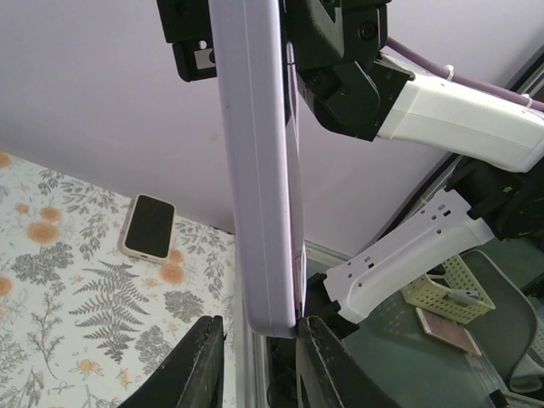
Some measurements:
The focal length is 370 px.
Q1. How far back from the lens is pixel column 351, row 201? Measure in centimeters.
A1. Estimated at 79 cm.

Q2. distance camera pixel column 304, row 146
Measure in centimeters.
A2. Approximately 70 cm.

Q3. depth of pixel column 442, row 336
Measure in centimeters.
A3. Its depth is about 81 cm.

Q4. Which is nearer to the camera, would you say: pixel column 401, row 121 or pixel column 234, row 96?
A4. Pixel column 234, row 96, it seems.

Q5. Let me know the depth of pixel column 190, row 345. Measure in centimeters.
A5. It's about 7 cm away.

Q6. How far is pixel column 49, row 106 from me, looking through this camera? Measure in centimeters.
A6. Depth: 61 cm.

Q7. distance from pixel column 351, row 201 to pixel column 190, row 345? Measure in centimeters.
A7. I get 74 cm.

